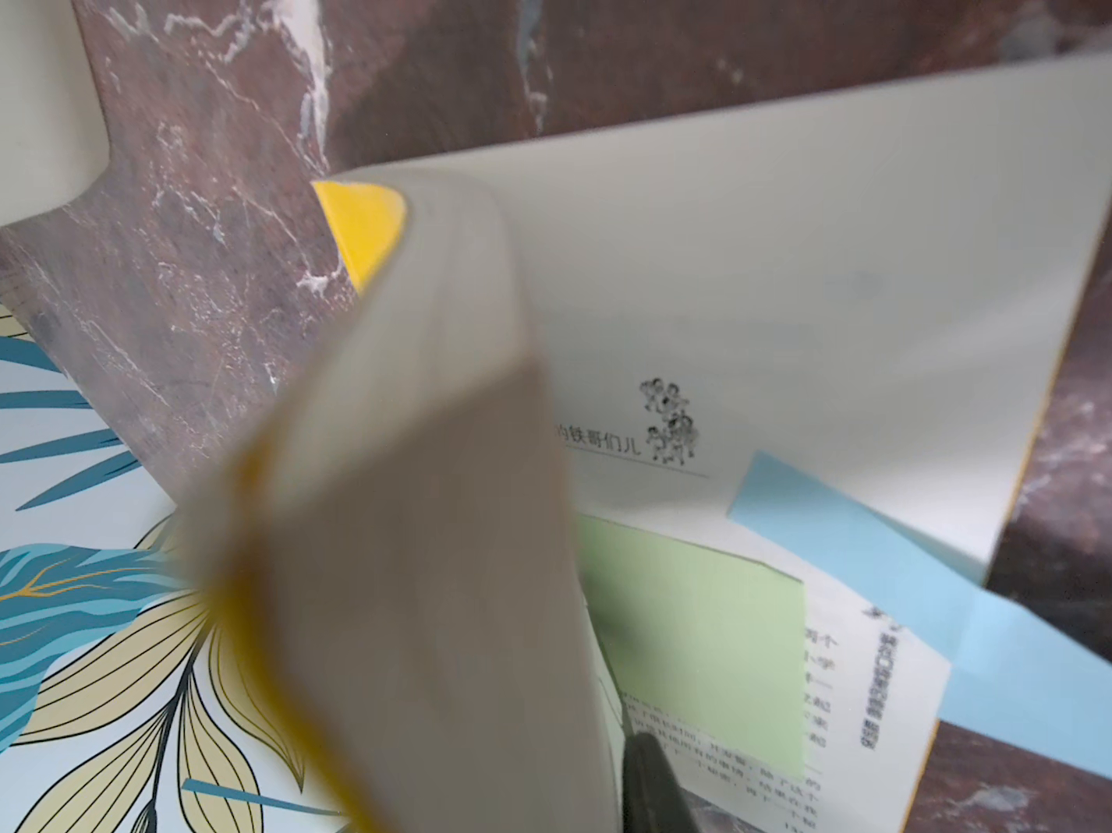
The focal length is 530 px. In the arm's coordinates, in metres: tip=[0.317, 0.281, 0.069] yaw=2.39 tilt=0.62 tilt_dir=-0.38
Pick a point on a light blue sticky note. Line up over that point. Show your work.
Light blue sticky note: pixel (1032, 690)
Spot straight below the gripper: (710, 560)
Error right in the picture: about 0.063 m
Error up in the picture: about 0.008 m (as if seen from straight overhead; perspective puts the point's pixel below the landing spot)
Picture right, in the arm's axes = (cos(yaw), sin(yaw)) = (cos(2.39), sin(2.39)) = (-0.731, 0.683)
Picture up, in the arm's axes = (-sin(yaw), cos(yaw)) = (-0.683, -0.731)
Move = error right * picture right + error up * picture up = 0.063 * (-0.731, 0.683) + 0.008 * (-0.683, -0.731) = (-0.052, 0.037) m
Goal = tip + move = (0.317, 0.281) + (-0.052, 0.037) = (0.265, 0.318) m
Distance to move = sqrt((-0.052)^2 + 0.037^2) = 0.064 m
Lined up before moving (within 0.02 m)? 0.064 >= 0.02, so no
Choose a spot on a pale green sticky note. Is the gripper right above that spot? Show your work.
Pale green sticky note: pixel (700, 618)
Spot straight below the gripper: (710, 560)
Error right in the picture: about 0.000 m
Error up in the picture: about -0.022 m
Picture right, in the arm's axes = (cos(yaw), sin(yaw)) = (cos(2.39), sin(2.39)) = (-0.731, 0.683)
Picture up, in the arm's axes = (-sin(yaw), cos(yaw)) = (-0.683, -0.731)
Move = error right * picture right + error up * picture up = 0.000 * (-0.731, 0.683) + (-0.022) * (-0.683, -0.731) = (0.015, 0.016) m
Goal = tip + move = (0.317, 0.281) + (0.015, 0.016) = (0.332, 0.297) m
Distance to move = sqrt(0.015^2 + 0.016^2) = 0.022 m
Lined up (within 0.02 m)? 0.022 >= 0.02, so no
